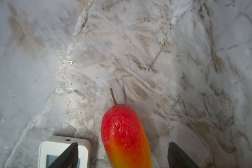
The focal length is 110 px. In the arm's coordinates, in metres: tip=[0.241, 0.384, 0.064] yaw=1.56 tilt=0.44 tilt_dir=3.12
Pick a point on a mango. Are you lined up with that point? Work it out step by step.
Mango: at (126, 155)
Where the gripper would land: (122, 146)
Offset right in the picture ≈ 0.003 m
Offset up in the picture ≈ -0.007 m
Picture right, in the arm's axes = (cos(yaw), sin(yaw)) = (cos(1.56), sin(1.56)) = (0.011, 1.000)
Picture up, in the arm's axes = (-sin(yaw), cos(yaw)) = (-1.000, 0.011)
Move = offset right · picture right + offset up · picture up = 0.003 · (0.011, 1.000) + (-0.007) · (-1.000, 0.011) = (0.007, 0.003) m
Goal = tip + move = (0.241, 0.384) + (0.007, 0.003) = (0.248, 0.387) m
Distance to move = √(0.007² + 0.003²) = 0.008 m
Lined up (within 0.02 m)? 0.008 < 0.02, so yes
